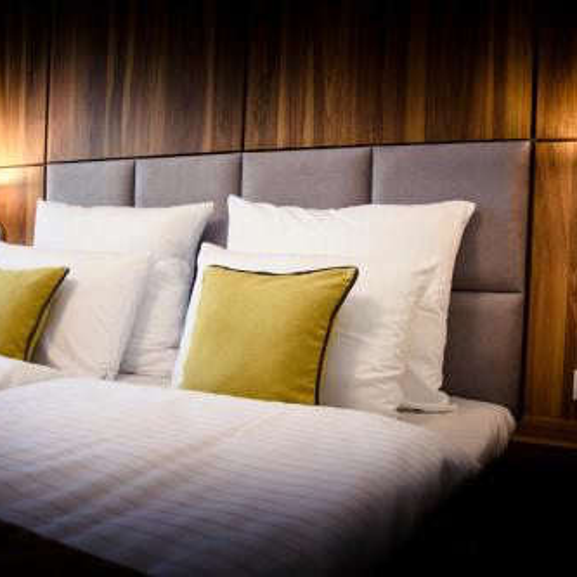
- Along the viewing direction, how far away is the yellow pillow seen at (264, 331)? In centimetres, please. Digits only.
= 196.3
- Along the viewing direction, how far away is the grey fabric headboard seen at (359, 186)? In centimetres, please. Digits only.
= 259.0
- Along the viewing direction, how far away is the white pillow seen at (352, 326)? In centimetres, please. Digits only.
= 208.1
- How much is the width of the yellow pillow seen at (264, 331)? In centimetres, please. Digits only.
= 38.0
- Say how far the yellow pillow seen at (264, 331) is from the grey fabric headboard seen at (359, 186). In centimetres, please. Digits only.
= 80.8
